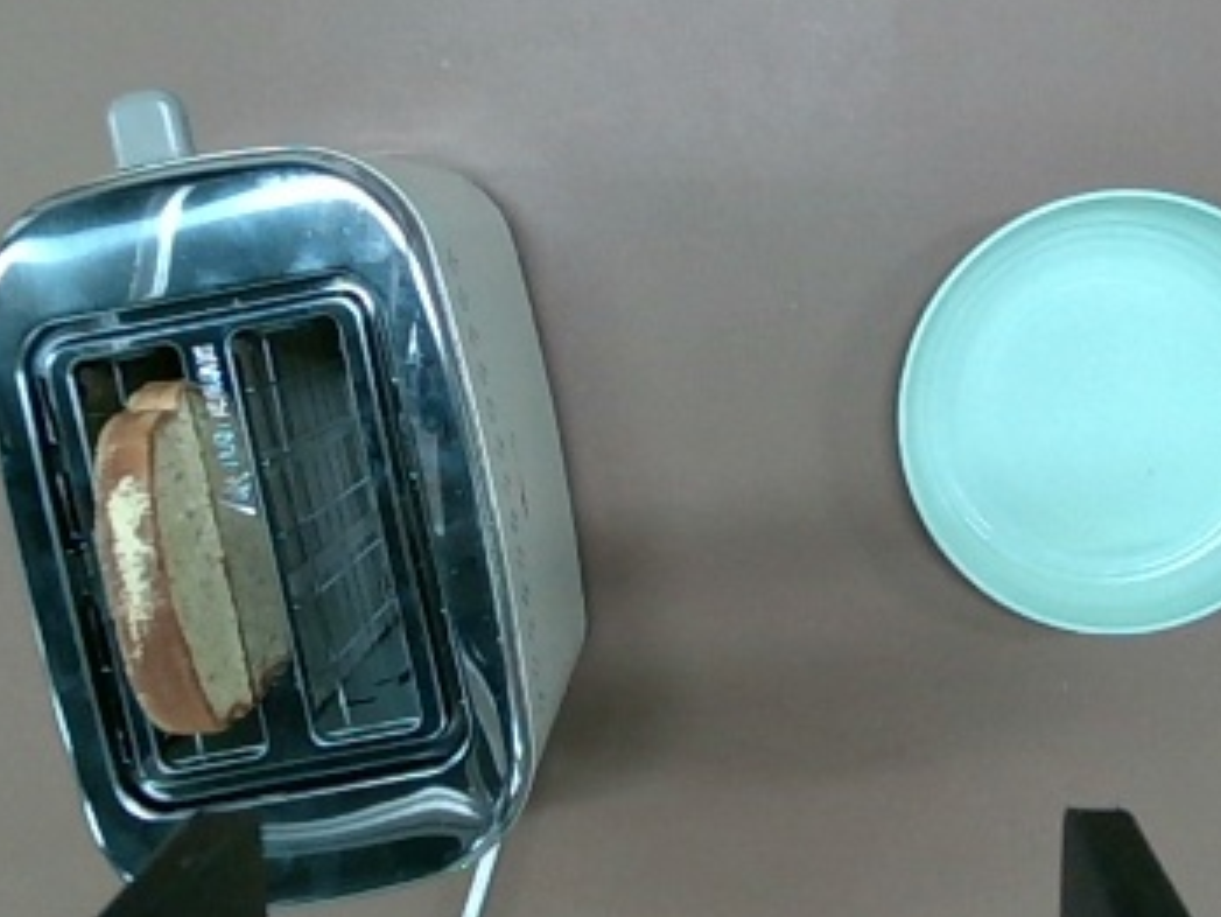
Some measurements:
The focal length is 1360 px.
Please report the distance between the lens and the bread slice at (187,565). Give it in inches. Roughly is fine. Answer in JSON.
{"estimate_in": 16}
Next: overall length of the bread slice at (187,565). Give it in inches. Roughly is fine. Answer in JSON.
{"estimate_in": 4}
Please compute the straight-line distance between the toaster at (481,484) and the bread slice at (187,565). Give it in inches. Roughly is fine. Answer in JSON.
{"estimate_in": 4}
